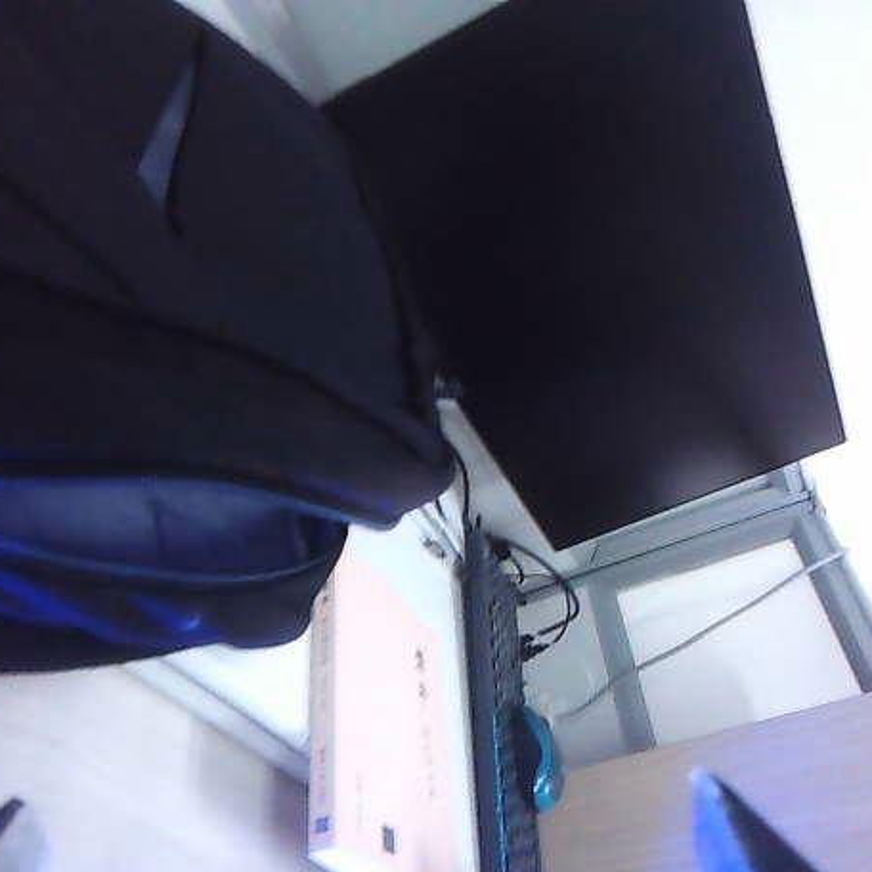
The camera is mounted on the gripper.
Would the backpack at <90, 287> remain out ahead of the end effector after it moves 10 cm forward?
yes
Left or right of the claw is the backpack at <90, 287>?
left
